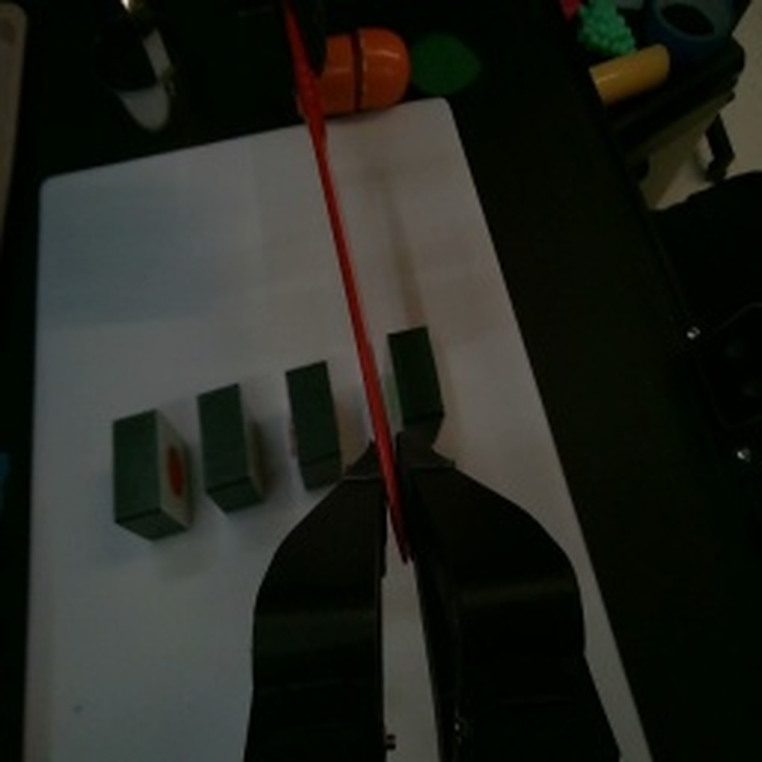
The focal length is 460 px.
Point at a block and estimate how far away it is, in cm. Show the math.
Pixel: (153, 477)
Endpoints: (114, 474), (189, 474)
Size in pixels = 189 - 114 = 75 px
Real size ≈ 3.0 cm
Distance = focal length · real size / size in pixels = 460 · 3.0 / 75 = 18.4 cm
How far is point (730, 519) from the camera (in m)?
0.204
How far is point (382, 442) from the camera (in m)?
0.120
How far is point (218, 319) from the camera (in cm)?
22.4
